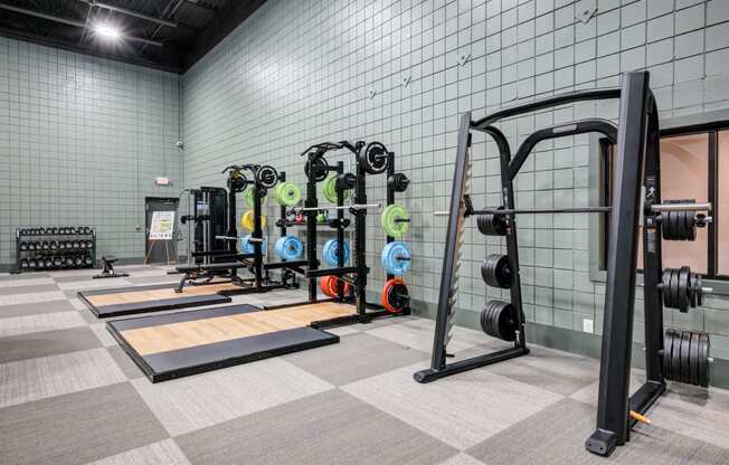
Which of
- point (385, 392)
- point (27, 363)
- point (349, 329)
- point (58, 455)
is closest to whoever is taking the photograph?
point (58, 455)

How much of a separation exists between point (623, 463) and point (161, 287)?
6.14 m

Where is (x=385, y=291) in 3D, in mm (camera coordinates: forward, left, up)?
(4426, -211, -599)

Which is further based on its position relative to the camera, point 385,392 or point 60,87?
point 60,87

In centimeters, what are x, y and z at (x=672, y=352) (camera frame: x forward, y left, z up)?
(227, -162, -63)

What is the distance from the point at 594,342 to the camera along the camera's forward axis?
3178mm

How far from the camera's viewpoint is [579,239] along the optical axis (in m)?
3.30

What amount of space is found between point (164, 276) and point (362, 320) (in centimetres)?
521

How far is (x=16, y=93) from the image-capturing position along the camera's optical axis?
29.2 feet

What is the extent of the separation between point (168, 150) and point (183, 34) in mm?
2712

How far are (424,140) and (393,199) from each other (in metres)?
0.70

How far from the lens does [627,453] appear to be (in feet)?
6.13

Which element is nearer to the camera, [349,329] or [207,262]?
[349,329]

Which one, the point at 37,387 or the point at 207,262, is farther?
the point at 207,262

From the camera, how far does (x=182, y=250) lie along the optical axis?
35.3 feet

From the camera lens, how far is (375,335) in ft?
12.5

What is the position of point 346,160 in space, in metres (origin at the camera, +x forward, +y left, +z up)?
(5.71, 0.24, 0.95)

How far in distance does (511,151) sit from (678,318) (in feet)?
5.68

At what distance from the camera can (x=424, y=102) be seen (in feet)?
14.9

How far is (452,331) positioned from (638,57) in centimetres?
255

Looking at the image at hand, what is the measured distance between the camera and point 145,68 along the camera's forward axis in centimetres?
1038

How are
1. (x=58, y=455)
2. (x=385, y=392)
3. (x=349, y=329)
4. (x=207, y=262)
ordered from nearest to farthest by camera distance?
(x=58, y=455) → (x=385, y=392) → (x=349, y=329) → (x=207, y=262)

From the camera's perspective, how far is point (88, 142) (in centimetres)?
970
